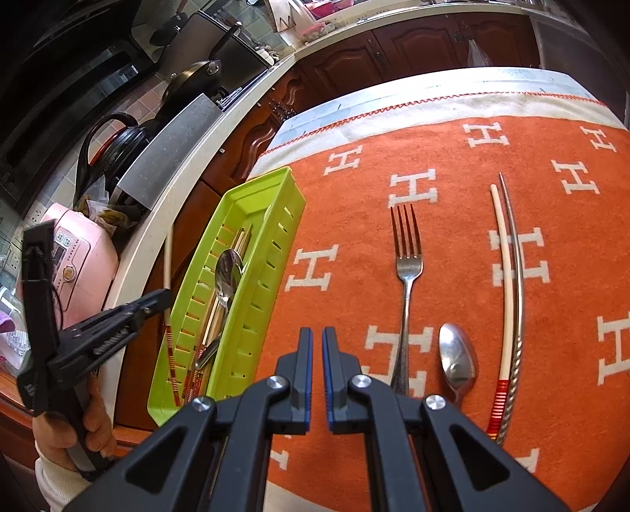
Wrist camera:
The distance from the camera to pixel (x=173, y=180) is 36.0 cm.
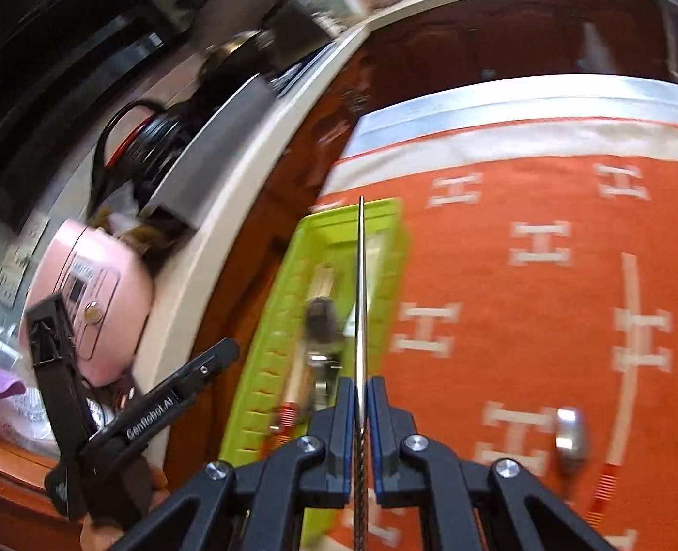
The distance from the camera to pixel (x=188, y=213) is 38.2 cm.
